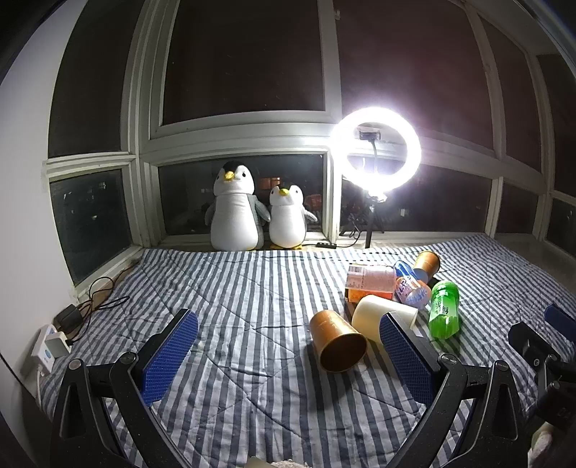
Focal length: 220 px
<question>How far is the point at 365,134 from me, looking through this camera?
(A) 36.9 cm
(B) 61.0 cm</question>
<answer>B</answer>
<question>How far is the point at 270,188 from me, looking through this camera?
(A) 38.6 cm
(B) 75.7 cm
(C) 19.7 cm
(D) 10.0 cm</question>
<answer>B</answer>
<question>How far is the point at 213,409 from me, looking through this camera?
(A) 21.6 cm
(B) 6.1 cm
(C) 3.3 cm
(D) 11.5 cm</question>
<answer>A</answer>
<question>How far is the point at 324,385 from me, looking through this camera?
(A) 119.5 cm
(B) 55.5 cm
(C) 257.1 cm
(D) 25.8 cm</question>
<answer>D</answer>
